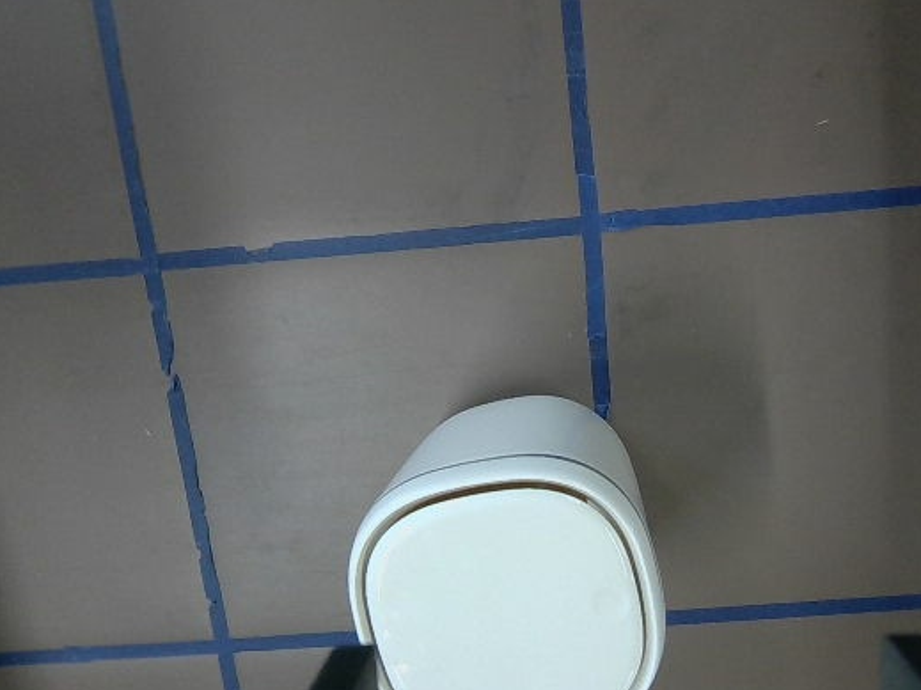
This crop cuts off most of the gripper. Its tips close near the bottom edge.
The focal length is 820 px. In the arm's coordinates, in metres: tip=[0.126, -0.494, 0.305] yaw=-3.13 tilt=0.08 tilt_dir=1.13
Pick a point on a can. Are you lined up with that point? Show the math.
Can: at (508, 600)
Where the gripper would land: (605, 373)
Offset right in the picture ≈ -0.043 m
Offset up in the picture ≈ -0.071 m
Picture right, in the arm's axes = (cos(yaw), sin(yaw)) = (cos(-3.13), sin(-3.13)) = (-1.000, -0.012)
Picture up, in the arm's axes = (-sin(yaw), cos(yaw)) = (0.012, -1.000)
Move = offset right × picture right + offset up × picture up = -0.043 × (-1.000, -0.012) + (-0.071) × (0.012, -1.000) = (0.042, 0.072) m
New position = tip + move = (0.126, -0.494) + (0.042, 0.072) = (0.168, -0.422) m
Length of the move = √(0.042² + 0.072²) = 0.083 m
Lined up (within 0.02 m)? 0.083 ≥ 0.02, so no
